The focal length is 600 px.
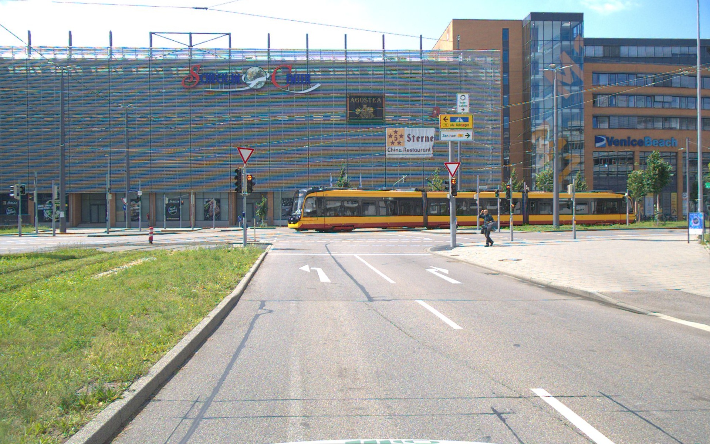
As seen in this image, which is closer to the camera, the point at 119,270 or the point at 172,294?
the point at 172,294

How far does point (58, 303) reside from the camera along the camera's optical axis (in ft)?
30.8

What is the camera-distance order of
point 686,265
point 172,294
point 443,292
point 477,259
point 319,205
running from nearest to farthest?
point 172,294, point 443,292, point 686,265, point 477,259, point 319,205

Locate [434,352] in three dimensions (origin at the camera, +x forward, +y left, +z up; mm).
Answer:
(6839, -843, -1466)

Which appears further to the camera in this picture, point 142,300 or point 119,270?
point 119,270

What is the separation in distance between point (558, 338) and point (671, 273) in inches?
325

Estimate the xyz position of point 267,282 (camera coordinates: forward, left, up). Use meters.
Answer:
(13.81, 2.15, -1.42)

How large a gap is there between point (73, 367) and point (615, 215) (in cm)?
6251

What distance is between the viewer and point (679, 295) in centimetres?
1150

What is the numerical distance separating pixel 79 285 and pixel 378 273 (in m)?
7.60

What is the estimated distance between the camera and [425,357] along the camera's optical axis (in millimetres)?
6644

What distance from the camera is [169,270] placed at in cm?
1542

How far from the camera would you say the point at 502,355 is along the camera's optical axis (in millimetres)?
6766

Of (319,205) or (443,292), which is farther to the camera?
(319,205)

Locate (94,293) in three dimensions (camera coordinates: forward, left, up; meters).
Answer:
(10.82, 4.82, -1.29)

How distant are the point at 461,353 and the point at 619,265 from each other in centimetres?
1140

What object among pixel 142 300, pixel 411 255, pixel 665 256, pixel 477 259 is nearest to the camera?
pixel 142 300

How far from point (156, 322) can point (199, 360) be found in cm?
188

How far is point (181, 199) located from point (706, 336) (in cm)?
7074

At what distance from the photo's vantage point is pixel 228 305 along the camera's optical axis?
9.55m

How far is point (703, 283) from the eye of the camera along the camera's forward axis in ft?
41.6

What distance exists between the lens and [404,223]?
5291 centimetres

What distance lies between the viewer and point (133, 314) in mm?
8635
